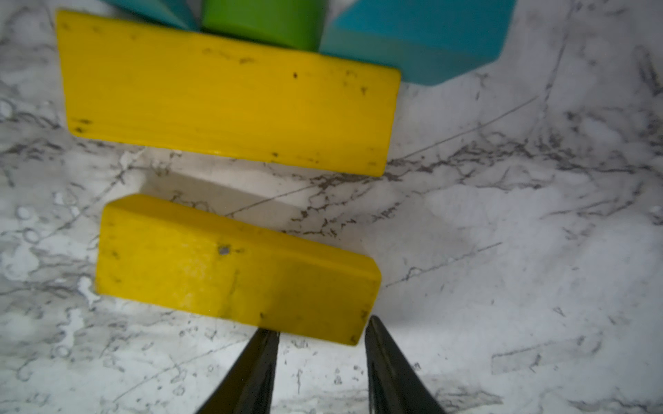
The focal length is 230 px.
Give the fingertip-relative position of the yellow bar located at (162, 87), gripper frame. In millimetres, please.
left 43 / up 86 / forward 5
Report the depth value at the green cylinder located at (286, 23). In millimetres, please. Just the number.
61
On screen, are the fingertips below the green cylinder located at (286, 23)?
yes
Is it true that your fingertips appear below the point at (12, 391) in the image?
no
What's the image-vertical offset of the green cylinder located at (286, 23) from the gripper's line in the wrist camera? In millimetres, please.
up 100
